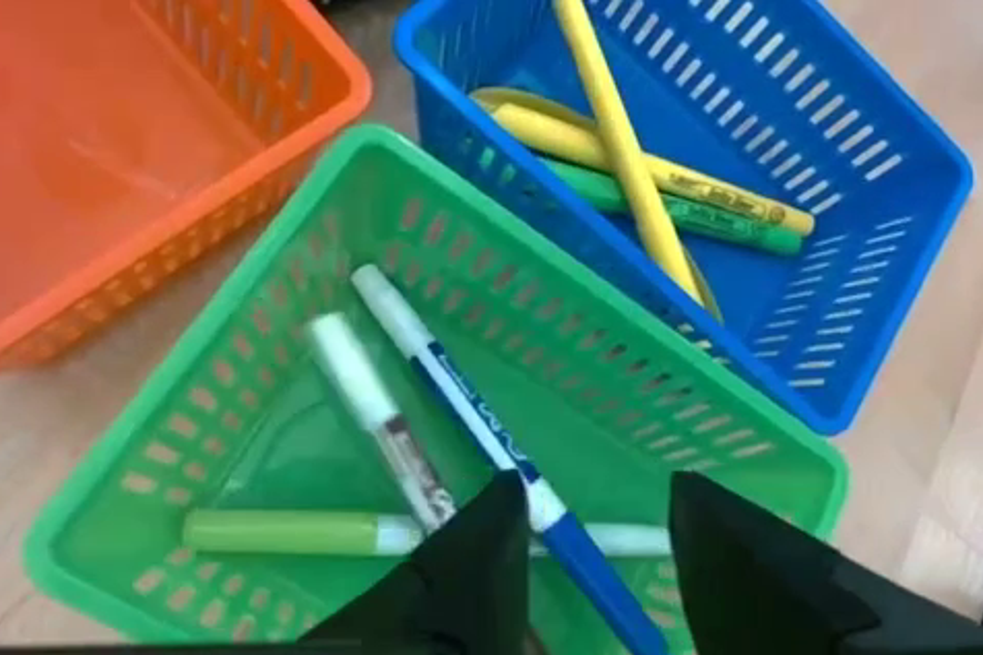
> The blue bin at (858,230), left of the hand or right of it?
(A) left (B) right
(B)
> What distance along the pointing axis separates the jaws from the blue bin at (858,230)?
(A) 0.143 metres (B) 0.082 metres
(A)
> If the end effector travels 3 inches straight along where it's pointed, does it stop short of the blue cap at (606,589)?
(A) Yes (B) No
(B)
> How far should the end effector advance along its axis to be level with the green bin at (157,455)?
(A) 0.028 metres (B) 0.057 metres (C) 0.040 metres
(A)
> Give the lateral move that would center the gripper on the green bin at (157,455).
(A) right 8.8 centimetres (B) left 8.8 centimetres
(B)
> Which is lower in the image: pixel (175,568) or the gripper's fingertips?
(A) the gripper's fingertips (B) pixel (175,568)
(B)
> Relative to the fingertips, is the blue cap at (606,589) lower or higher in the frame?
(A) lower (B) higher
(A)
